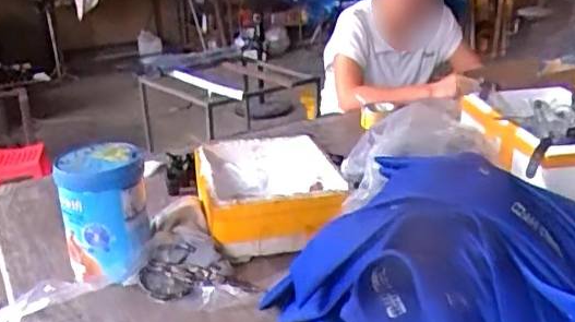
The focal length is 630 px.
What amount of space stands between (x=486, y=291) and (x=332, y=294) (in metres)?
0.202

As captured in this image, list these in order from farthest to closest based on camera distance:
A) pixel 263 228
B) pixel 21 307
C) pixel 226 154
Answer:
pixel 226 154, pixel 263 228, pixel 21 307

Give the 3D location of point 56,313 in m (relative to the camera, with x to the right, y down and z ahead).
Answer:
(-0.322, 0.213, 0.877)

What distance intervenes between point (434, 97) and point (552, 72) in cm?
30.3

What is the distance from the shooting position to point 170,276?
0.948 meters

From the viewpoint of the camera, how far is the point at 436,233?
2.310ft

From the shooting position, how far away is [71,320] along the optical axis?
0.878m

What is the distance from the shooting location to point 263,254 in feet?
3.316

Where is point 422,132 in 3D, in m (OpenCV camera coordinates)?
(0.236, -0.050, 1.101)

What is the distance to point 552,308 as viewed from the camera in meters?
0.633

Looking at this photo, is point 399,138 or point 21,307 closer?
point 21,307

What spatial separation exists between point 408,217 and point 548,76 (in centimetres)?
81.1

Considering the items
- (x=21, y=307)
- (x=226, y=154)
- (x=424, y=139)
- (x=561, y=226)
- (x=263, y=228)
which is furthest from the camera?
(x=226, y=154)

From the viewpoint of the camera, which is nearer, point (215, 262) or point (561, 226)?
point (561, 226)

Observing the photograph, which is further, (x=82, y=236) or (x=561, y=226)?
(x=82, y=236)

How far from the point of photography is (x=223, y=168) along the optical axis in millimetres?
1194

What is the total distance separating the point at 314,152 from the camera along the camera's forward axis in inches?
45.64

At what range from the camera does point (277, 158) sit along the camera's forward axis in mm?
1183

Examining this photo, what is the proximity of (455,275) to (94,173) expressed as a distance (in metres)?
0.528

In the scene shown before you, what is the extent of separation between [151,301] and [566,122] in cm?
73.5

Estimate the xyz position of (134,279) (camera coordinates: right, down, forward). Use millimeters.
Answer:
(-229, 178, 945)

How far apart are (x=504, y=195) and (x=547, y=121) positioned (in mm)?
429

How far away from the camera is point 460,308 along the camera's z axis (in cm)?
68.0
